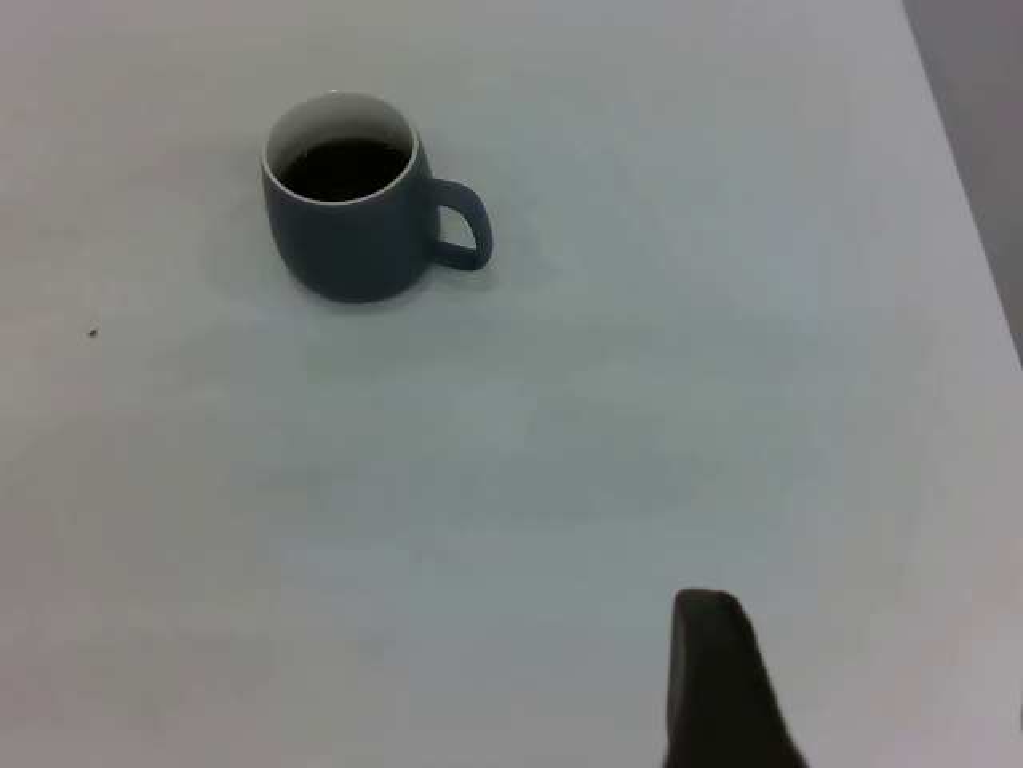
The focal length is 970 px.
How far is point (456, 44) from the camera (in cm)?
64.9
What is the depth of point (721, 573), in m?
0.486
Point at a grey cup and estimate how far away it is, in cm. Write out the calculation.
Location: (342, 240)
Opposite edges: (337, 91), (401, 291)
Span in pixels = √((401 - 337)² + (291 - 91)²) = 210 px
Actual span ≈ 11.5 cm
Distance = focal length · actual span / span in pixels = 970 · 11.5 / 210 = 53.1 cm
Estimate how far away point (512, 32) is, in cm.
65.5
